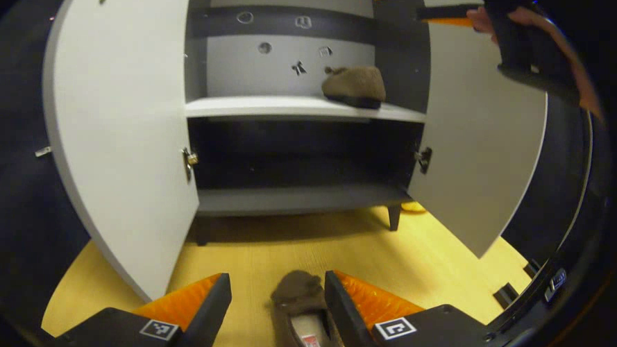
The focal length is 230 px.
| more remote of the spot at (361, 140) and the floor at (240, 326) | The spot at (361, 140) |
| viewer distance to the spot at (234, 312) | 0.284 m |
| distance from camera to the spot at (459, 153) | 0.321 m |
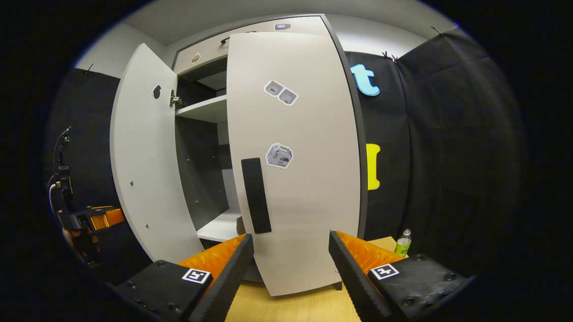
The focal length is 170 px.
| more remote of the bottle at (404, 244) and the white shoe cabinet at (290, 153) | The bottle |
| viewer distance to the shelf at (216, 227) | 0.493 m |
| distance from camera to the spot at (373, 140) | 0.925 m |
